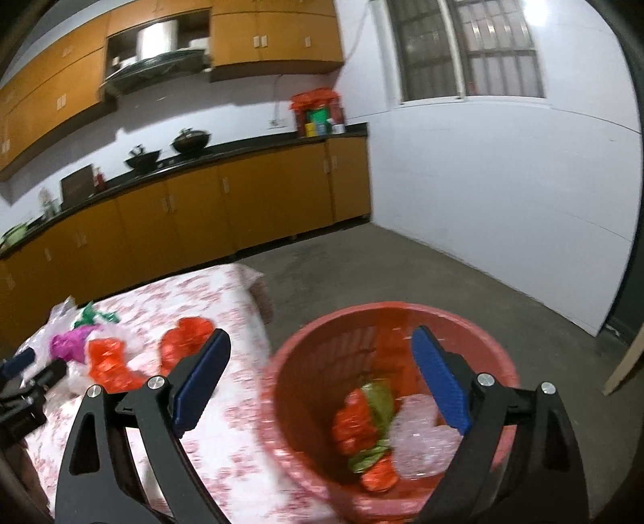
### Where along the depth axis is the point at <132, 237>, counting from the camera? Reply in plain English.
Maybe 1.29 m.

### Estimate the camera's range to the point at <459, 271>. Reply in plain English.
I'd say 1.27 m.

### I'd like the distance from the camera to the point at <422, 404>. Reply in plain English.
I'd estimate 0.26 m.

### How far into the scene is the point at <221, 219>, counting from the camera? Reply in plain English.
The depth is 1.54 m.

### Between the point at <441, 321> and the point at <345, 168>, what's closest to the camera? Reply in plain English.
The point at <441, 321> is in front.

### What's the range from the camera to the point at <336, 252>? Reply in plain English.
I'd estimate 1.67 m.

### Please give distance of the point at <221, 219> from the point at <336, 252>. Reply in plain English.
About 0.81 m, straight-line.

